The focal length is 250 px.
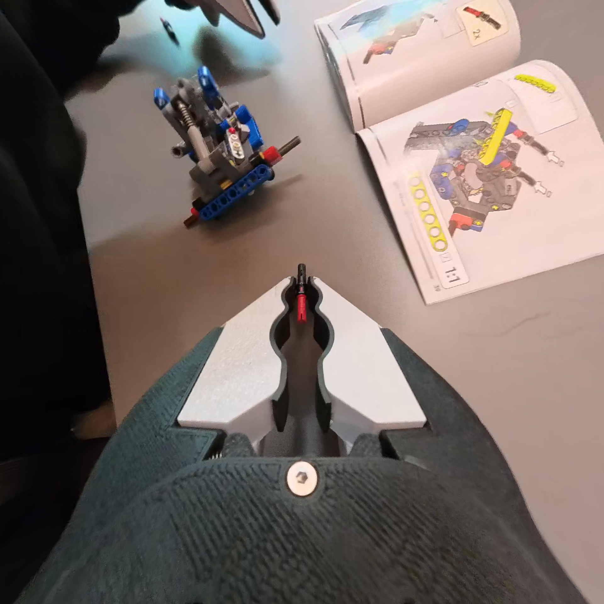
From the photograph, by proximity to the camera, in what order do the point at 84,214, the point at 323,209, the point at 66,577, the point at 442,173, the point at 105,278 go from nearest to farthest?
the point at 66,577 → the point at 442,173 → the point at 323,209 → the point at 105,278 → the point at 84,214

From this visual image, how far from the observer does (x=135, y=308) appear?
187mm

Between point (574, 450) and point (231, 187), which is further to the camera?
point (231, 187)

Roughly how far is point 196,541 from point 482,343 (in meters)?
0.137

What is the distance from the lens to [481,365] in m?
0.123

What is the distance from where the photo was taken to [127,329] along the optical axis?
18.4 centimetres

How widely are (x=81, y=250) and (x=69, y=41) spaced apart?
22.6 centimetres

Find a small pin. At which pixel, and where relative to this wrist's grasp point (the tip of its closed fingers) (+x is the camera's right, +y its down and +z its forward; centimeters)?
(301, 300), offset (0.0, 1.4, -1.3)

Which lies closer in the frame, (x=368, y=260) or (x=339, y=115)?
(x=368, y=260)

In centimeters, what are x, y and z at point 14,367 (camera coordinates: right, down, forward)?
(-21.5, 4.9, 19.0)

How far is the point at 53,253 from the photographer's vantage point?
0.712 feet

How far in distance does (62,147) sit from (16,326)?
0.563ft

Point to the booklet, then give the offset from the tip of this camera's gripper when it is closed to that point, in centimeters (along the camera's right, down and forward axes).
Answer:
(457, 157), offset (8.8, -6.7, -1.0)

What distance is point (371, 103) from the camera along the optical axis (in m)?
0.171

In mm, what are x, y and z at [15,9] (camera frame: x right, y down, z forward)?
(-259, -264, 229)

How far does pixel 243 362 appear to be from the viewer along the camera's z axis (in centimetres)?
8.0

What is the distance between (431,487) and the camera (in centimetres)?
4.8

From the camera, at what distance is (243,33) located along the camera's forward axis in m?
0.246

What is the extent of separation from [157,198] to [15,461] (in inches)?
9.53
